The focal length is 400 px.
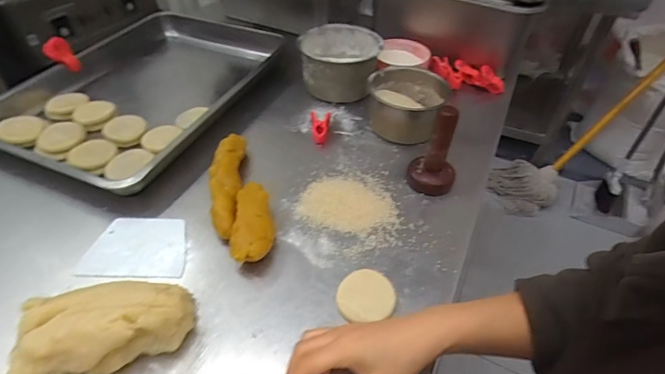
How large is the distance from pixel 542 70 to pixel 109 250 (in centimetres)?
218.8

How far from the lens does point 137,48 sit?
909mm

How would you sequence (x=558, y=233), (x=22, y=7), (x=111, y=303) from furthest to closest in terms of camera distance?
(x=558, y=233) > (x=22, y=7) > (x=111, y=303)

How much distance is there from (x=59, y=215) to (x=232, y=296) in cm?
28.0

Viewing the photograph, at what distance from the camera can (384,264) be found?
49.1 centimetres

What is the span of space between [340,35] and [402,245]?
0.46 metres

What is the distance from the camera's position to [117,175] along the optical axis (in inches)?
22.37

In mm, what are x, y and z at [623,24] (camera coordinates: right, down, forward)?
(1207, -672, 1657)

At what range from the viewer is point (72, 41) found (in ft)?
4.83

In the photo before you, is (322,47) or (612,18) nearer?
(322,47)

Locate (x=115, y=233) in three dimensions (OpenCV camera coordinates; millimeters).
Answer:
(-277, 59, 510)

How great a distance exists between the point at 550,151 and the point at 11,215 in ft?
5.99

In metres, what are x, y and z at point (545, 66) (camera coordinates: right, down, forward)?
(1.093, -0.617, 2.053)

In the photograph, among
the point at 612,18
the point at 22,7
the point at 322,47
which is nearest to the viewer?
the point at 322,47

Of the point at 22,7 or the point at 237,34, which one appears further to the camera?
the point at 22,7

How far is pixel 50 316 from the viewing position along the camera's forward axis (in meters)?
0.40

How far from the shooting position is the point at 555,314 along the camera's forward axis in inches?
13.51

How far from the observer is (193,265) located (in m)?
0.48

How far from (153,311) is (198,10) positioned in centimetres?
183.3

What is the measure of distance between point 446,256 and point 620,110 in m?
1.56

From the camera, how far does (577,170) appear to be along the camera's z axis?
5.630ft

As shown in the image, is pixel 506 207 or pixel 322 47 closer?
pixel 322 47

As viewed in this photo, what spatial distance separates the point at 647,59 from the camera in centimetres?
178.6
